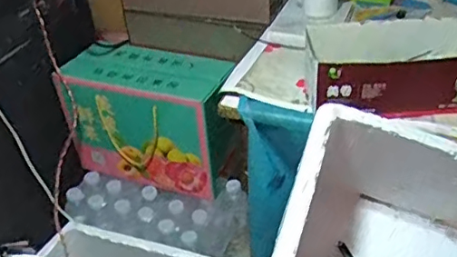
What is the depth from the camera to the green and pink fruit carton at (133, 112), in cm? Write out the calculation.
Edge pixels: (70, 123), (232, 124)
Physical size across the line of sight ≈ 33.4 cm
Size in pixels = √((232 - 70)² + (124 - 123)²) = 162 px
Focal length ≈ 550 px
Depth = focal length × physical size / size in pixels = 550 × 33.4 / 162 = 113.4 cm
